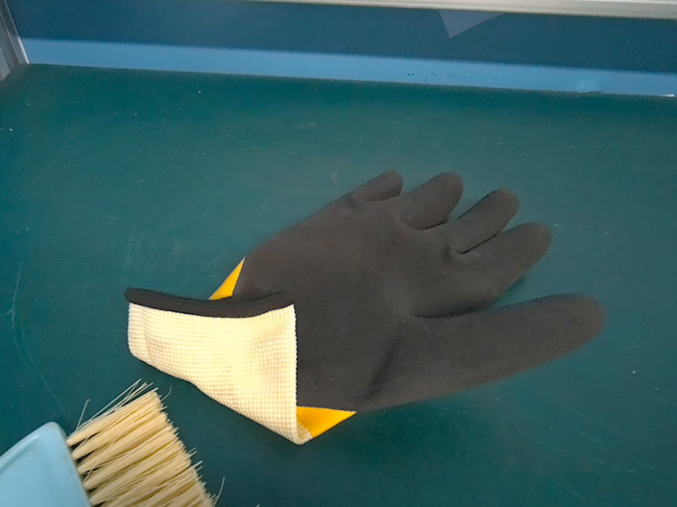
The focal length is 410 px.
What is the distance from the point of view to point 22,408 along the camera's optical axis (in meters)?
0.143

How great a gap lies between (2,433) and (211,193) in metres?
0.160

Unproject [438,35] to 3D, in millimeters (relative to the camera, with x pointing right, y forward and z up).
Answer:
(79, 384, 170)

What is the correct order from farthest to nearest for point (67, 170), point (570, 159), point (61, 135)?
point (570, 159)
point (61, 135)
point (67, 170)

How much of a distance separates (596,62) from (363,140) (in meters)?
0.228

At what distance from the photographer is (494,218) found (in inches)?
9.58

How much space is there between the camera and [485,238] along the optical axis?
24.0 cm

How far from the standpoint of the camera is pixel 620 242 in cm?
26.9

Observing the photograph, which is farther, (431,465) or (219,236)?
(219,236)

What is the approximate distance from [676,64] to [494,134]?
0.187 m

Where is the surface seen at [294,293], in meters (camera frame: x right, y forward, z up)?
(-0.022, 0.190, -0.018)

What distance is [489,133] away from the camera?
0.327 m

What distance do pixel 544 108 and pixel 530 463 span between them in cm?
27.2

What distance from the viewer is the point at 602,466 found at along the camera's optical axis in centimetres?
17.7

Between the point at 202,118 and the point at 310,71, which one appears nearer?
the point at 202,118

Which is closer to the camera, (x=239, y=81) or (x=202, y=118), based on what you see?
(x=202, y=118)

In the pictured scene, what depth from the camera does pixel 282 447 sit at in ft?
0.504

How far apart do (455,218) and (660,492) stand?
0.135 meters

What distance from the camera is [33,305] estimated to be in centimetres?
17.4

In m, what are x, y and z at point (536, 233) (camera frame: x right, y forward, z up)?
(0.099, 0.238, 0.008)

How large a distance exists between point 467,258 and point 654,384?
0.301ft

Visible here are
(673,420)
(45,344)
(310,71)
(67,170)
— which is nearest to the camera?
(45,344)

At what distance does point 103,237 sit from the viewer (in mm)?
209
